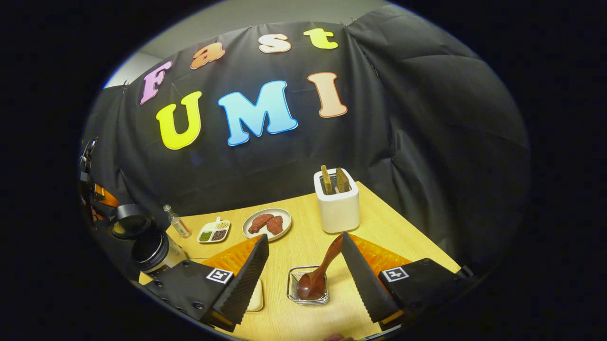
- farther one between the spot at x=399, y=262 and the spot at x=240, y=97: The spot at x=240, y=97.
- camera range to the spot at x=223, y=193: 74.0 cm.
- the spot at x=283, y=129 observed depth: 70.6 cm.
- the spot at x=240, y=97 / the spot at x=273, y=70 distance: 24.4 cm.
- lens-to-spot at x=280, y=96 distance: 66.1 cm.
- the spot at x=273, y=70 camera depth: 61.6 cm.
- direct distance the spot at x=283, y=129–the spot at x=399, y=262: 72.8 cm.
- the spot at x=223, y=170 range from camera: 70.9 cm.
